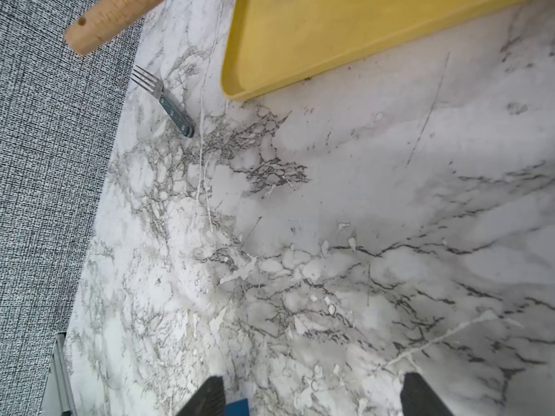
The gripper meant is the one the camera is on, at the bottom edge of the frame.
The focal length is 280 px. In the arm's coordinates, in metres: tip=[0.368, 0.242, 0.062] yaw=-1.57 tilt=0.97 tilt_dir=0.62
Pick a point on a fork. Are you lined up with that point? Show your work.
Fork: pixel (188, 128)
Spot straight below the gripper: (383, 373)
Offset right in the image ≈ -0.219 m
Offset up in the image ≈ 0.215 m
Image right, in the arm's axes = (cos(yaw), sin(yaw)) = (cos(-1.57), sin(-1.57)) = (0.001, -1.000)
Image up, in the arm's axes = (-sin(yaw), cos(yaw)) = (1.000, 0.001)
Move = offset right · image right + offset up · image up = -0.219 · (0.001, -1.000) + 0.215 · (1.000, 0.001) = (0.215, 0.219) m
New position = tip + move = (0.368, 0.242) + (0.215, 0.219) = (0.583, 0.461) m
Distance to move = √(0.215² + 0.219²) = 0.307 m
Lined up (within 0.02 m)? 0.307 ≥ 0.02, so no
